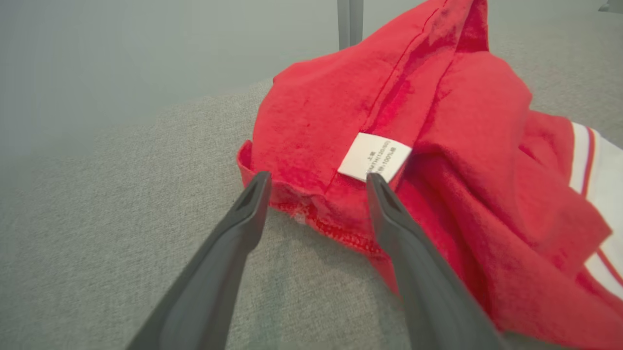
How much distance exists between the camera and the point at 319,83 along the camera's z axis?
0.148 metres

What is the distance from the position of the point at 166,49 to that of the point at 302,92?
492mm

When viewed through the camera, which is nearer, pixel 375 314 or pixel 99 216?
pixel 375 314

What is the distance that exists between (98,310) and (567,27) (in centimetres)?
60.3

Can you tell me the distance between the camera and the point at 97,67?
0.466 m

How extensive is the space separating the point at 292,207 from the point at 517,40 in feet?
1.250

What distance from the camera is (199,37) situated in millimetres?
492

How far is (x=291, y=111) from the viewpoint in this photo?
0.146 meters

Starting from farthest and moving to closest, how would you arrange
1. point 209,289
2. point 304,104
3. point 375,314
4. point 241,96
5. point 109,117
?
point 109,117, point 241,96, point 304,104, point 375,314, point 209,289

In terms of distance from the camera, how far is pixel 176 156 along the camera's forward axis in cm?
20.4

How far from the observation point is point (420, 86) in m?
0.143

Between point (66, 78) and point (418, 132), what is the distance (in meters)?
0.668

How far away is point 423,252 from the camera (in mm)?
67

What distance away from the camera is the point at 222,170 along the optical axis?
0.184 m

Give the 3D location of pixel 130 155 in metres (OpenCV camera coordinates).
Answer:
(-0.167, -0.011, 0.216)

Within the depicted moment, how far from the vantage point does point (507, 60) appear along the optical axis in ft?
0.840

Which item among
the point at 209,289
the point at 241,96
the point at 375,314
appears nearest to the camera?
the point at 209,289

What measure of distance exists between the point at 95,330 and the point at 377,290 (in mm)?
149

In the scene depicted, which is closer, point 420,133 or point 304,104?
point 420,133

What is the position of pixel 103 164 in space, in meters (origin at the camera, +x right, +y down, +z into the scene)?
(-0.192, -0.003, 0.215)

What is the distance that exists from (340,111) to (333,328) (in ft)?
0.370

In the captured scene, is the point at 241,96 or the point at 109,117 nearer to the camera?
the point at 241,96

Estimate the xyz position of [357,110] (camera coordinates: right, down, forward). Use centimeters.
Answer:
(2.7, -3.3, 13.8)
